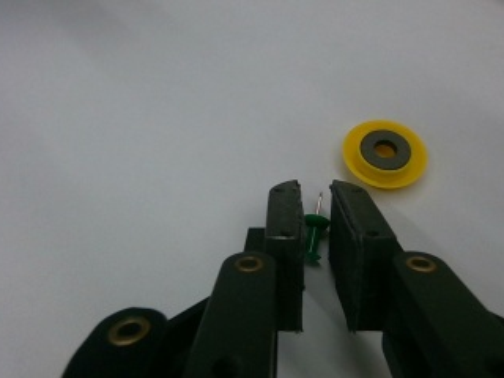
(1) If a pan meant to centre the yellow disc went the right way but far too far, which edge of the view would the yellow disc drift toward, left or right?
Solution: Left
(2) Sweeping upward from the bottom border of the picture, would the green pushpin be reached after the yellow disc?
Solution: No
